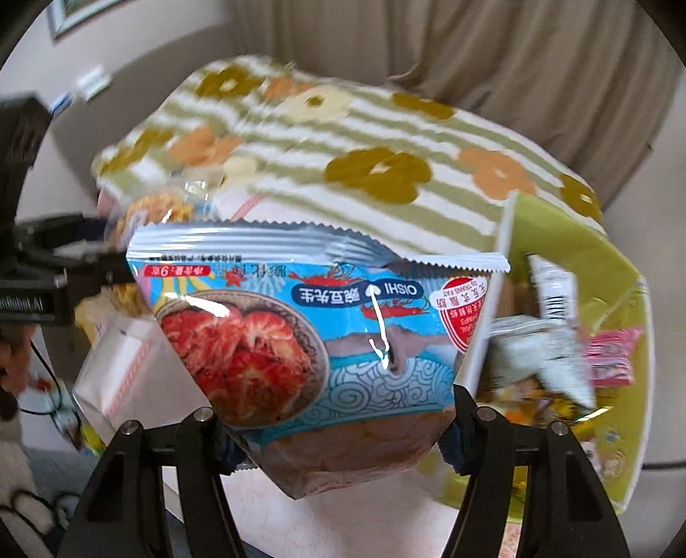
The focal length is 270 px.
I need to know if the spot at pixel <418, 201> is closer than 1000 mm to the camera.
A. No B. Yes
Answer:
B.
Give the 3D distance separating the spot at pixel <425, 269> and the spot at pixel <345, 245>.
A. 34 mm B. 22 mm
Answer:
B.
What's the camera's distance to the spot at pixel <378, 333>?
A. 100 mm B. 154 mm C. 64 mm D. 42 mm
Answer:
C.
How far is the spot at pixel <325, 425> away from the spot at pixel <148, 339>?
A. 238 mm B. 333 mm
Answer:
B.
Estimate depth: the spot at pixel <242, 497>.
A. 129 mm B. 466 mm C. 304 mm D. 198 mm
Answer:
D.
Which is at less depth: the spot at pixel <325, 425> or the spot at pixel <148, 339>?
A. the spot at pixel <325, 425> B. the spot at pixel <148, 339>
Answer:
A.
